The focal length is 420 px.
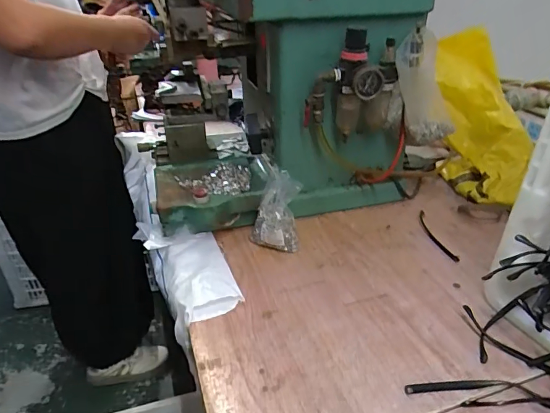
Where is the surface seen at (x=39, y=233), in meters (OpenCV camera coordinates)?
(-0.597, 0.068, 1.069)

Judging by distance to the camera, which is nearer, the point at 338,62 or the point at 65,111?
the point at 338,62

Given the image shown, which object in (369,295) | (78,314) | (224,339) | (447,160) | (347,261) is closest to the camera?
(224,339)

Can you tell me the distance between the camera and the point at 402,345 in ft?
1.56

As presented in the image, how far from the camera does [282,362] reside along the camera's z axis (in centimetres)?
45.2

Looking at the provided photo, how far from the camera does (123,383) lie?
1286 millimetres

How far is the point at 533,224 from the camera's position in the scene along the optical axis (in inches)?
18.18

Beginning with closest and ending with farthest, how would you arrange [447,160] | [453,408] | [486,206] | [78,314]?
1. [453,408]
2. [486,206]
3. [447,160]
4. [78,314]

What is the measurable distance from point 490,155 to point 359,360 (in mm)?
494

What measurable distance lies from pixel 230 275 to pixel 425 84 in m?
0.38

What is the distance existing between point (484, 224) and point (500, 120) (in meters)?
0.20

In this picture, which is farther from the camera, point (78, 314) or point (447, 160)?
point (78, 314)

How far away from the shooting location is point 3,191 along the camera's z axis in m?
0.97

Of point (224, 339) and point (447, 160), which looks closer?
point (224, 339)

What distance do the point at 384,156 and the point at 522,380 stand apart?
387mm

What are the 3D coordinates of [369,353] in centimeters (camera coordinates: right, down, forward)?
(10.5, 16.2, 46.5)

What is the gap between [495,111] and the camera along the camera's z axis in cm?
76.1

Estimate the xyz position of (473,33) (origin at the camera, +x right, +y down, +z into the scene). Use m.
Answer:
(0.369, -0.323, 0.785)

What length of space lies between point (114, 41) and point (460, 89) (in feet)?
2.17

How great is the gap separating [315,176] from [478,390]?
15.24 inches

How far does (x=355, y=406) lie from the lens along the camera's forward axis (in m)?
0.41

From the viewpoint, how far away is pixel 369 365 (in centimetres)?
45.1

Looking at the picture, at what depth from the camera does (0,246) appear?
144.1 cm
